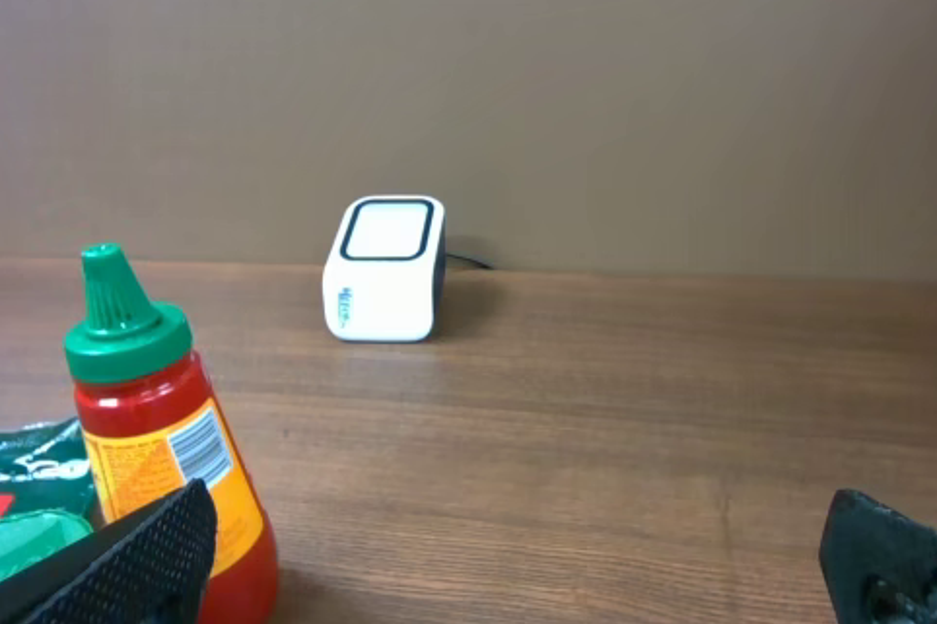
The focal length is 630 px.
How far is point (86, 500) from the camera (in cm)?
34.5
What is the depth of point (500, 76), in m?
0.57
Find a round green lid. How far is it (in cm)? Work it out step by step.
Pixel: (129, 339)
Endpoints: (128, 265), (128, 380)
Apparent span = 380 - 265 = 115 px
Real span ~ 4.1 cm
Distance from the camera = focal length * real span / apparent span = 630 * 4.1 / 115 = 22.5 cm
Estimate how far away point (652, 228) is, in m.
0.61
